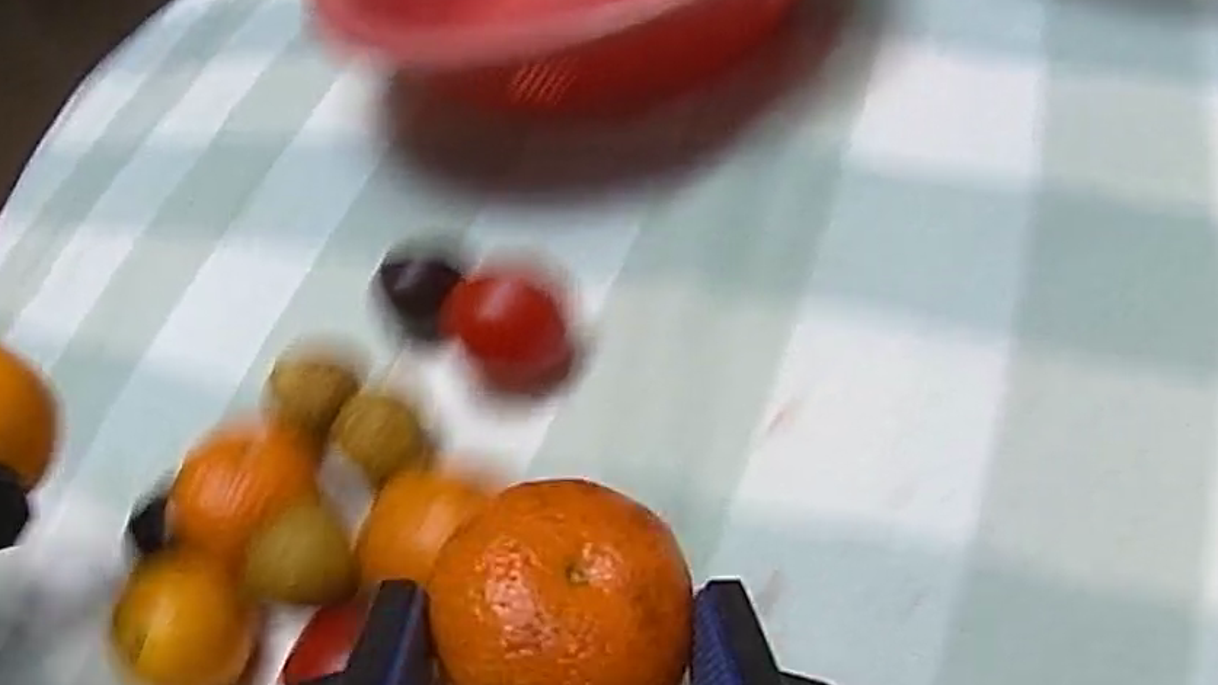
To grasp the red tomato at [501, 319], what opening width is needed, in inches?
1.3 in
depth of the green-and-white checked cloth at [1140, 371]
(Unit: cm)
17.3 cm
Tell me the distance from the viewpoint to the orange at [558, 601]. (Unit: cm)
11.5 cm
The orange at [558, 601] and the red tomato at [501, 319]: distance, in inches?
4.2 in
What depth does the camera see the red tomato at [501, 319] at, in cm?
21.2 cm
